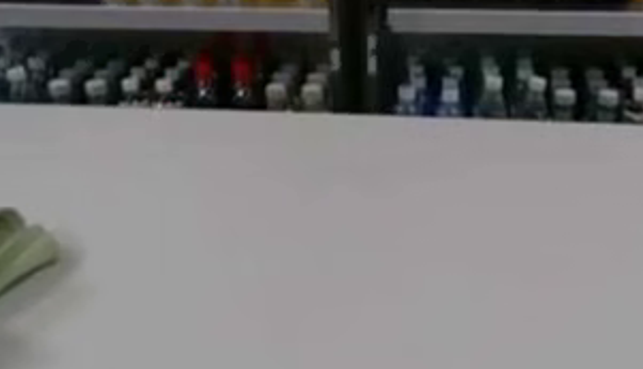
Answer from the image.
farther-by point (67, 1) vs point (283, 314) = 1.0 m
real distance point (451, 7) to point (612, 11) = 0.3 m
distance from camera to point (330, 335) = 0.4 m
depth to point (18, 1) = 1.4 m
